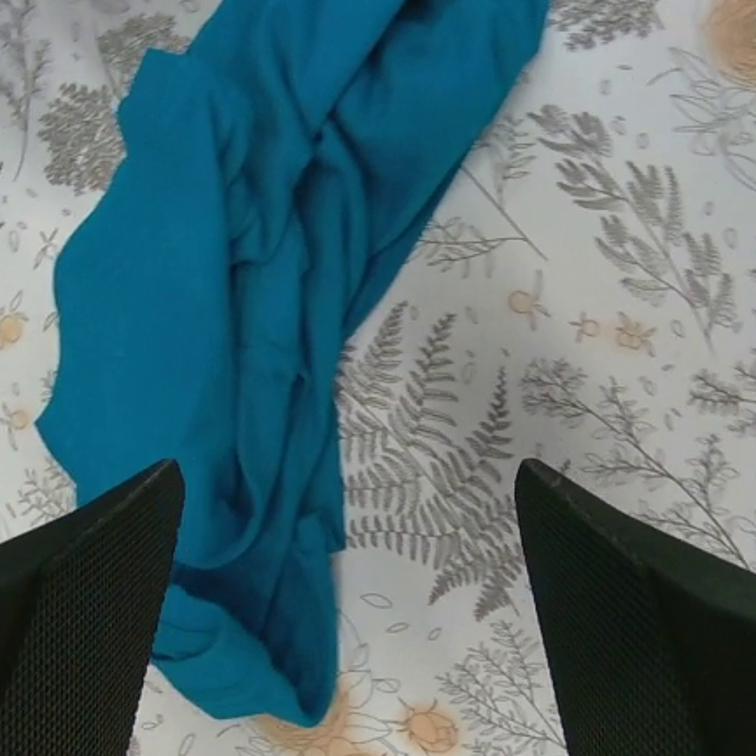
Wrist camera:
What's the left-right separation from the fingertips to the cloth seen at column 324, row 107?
It comes to 10 millimetres left.

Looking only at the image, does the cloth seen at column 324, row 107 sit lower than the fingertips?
No.

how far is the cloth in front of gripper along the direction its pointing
145 millimetres more.

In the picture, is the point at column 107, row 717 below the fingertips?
Yes.

